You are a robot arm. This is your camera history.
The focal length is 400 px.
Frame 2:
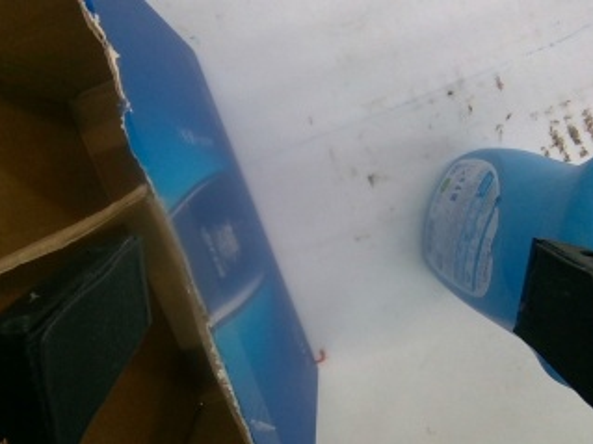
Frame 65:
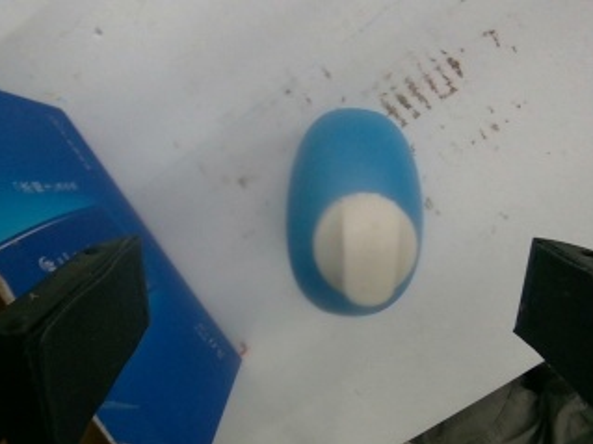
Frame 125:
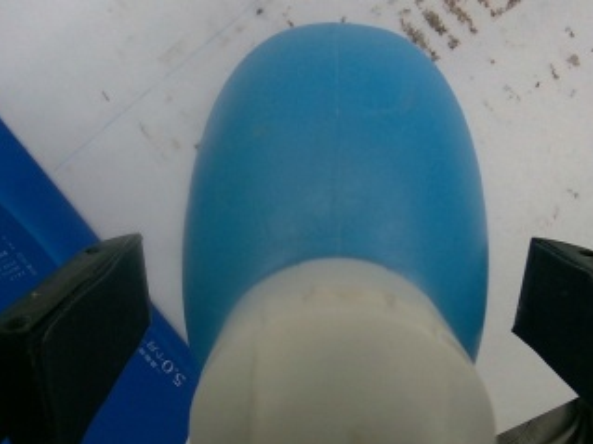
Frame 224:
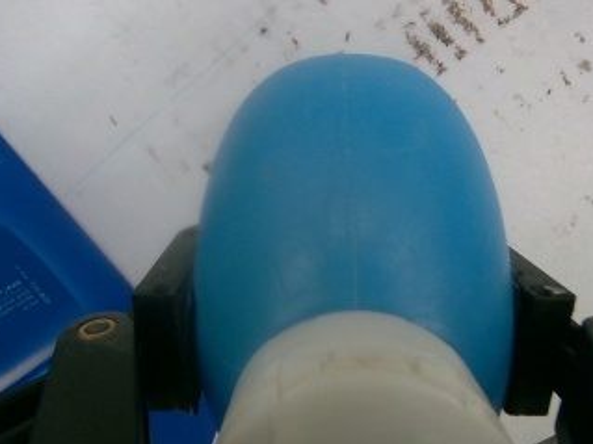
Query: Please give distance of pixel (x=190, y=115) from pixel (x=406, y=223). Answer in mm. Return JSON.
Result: {"answer_mm": 172}
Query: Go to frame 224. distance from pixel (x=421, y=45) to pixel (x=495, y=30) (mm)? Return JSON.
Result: {"answer_mm": 35}
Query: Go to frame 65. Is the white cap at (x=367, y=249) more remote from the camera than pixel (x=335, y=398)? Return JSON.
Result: {"answer": false}
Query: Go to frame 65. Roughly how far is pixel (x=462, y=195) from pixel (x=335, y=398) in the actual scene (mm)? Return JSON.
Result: {"answer_mm": 193}
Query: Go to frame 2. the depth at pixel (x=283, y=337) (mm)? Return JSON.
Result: {"answer_mm": 230}
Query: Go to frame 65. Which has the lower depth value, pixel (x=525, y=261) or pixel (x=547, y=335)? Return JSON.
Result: {"answer": "pixel (x=547, y=335)"}
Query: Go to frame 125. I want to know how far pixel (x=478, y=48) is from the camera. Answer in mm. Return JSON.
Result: {"answer_mm": 201}
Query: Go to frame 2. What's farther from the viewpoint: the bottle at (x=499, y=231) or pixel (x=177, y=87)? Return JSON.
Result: {"answer": "pixel (x=177, y=87)"}
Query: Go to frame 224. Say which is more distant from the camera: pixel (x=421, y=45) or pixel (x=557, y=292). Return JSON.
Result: {"answer": "pixel (x=421, y=45)"}
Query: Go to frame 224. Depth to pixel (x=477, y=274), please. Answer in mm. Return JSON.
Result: {"answer_mm": 73}
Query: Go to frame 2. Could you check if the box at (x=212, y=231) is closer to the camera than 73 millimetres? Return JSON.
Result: {"answer": false}
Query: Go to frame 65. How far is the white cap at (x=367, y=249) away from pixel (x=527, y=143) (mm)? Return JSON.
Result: {"answer_mm": 249}
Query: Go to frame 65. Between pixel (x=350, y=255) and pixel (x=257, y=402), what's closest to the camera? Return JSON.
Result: {"answer": "pixel (x=350, y=255)"}
